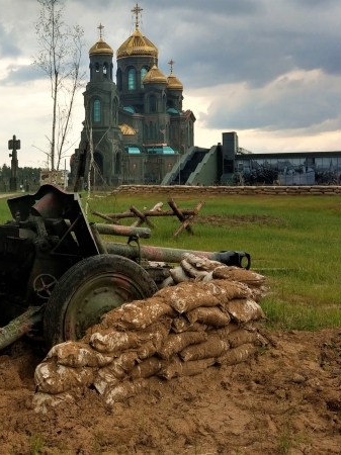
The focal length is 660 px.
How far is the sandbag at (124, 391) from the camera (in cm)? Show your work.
Endpoints: (103, 401), (146, 381)
Actual size: about 32.1 cm
Size in pixels = sqrt((146 - 103)^2 + (401 - 381)^2) = 47 px
Distance from the camera = focal length * actual size / size in pixels = 660 * 32.1 / 47 = 450.8 cm
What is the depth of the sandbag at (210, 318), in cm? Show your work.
Endpoints: (185, 313), (230, 320)
Actual size: about 35.2 cm
Size in pixels = sqrt((230 - 185)^2 + (320 - 313)^2) = 46 px
Distance from the camera = focal length * actual size / size in pixels = 660 * 35.2 / 46 = 505.0 cm
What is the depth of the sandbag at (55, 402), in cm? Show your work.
Endpoints: (31, 400), (74, 401)
Actual size: about 27.8 cm
Size in pixels = sqrt((74 - 31)^2 + (401 - 400)^2) = 43 px
Distance from the camera = focal length * actual size / size in pixels = 660 * 27.8 / 43 = 426.7 cm
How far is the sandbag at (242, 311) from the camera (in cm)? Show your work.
Endpoints: (227, 312), (262, 310)
Actual size: about 29.1 cm
Size in pixels = sqrt((262 - 227)^2 + (312 - 310)^2) = 35 px
Distance from the camera = focal length * actual size / size in pixels = 660 * 29.1 / 35 = 548.7 cm
